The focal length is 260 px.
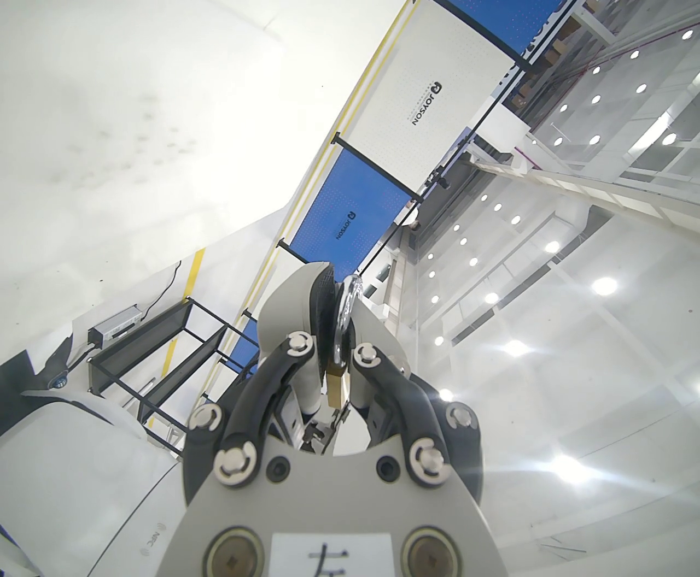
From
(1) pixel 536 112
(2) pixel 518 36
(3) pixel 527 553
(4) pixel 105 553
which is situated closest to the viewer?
(4) pixel 105 553

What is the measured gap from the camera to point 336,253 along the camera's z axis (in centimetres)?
364.1

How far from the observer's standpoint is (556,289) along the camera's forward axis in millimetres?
4832

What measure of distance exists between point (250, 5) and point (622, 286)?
19.887 feet

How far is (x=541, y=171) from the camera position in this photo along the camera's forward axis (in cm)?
523.0

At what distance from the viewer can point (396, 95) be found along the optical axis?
275.5 centimetres

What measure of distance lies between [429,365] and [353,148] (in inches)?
193.37

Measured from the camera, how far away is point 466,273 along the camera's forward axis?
21.807 ft

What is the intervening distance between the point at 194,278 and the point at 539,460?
5499 mm

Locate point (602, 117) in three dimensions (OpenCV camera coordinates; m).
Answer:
(5.205, -3.409, 4.656)

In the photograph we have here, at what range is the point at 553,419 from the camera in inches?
157.33

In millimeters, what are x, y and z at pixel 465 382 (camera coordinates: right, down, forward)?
(2578, 1920, 5305)

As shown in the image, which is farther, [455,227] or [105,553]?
[455,227]

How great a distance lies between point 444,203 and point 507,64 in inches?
233.64

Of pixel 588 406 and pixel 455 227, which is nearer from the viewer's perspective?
pixel 588 406

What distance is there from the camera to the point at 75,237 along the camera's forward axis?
19.6cm

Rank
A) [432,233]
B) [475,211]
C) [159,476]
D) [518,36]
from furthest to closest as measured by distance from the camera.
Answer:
[432,233] > [475,211] > [518,36] > [159,476]

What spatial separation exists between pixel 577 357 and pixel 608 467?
1638mm

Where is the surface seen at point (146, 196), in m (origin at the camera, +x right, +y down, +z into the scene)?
(-0.180, -0.086, 0.236)

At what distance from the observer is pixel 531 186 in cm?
608.2

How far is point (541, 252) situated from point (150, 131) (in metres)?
6.740

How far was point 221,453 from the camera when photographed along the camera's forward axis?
60mm

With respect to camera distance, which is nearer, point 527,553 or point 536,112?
point 527,553
